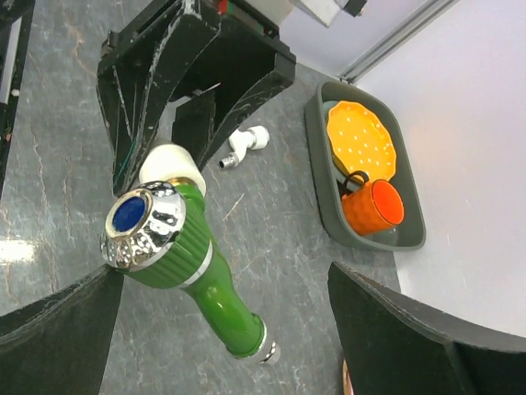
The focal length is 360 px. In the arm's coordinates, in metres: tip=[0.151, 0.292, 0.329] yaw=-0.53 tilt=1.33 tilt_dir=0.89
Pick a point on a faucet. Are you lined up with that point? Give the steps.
Faucet: pixel (156, 238)
Where the gripper would land if lowered straight down: (208, 279)
Offset right in the picture ≈ -0.031 m
Offset up in the picture ≈ 0.009 m
Picture right, in the arm's axes = (cos(yaw), sin(yaw)) = (cos(-0.53), sin(-0.53)) = (0.863, -0.506)
Picture up, in the arm's axes = (-sin(yaw), cos(yaw)) = (0.506, 0.863)
Move = offset right × picture right + offset up × picture up = -0.031 × (0.863, -0.506) + 0.009 × (0.506, 0.863) = (-0.022, 0.023) m
Target = tip + move = (0.151, 0.292) + (-0.022, 0.023) = (0.129, 0.315) m
Distance to move = √((-0.022)² + 0.023²) = 0.032 m
Lined up (within 0.02 m)? 0.032 ≥ 0.02, so no
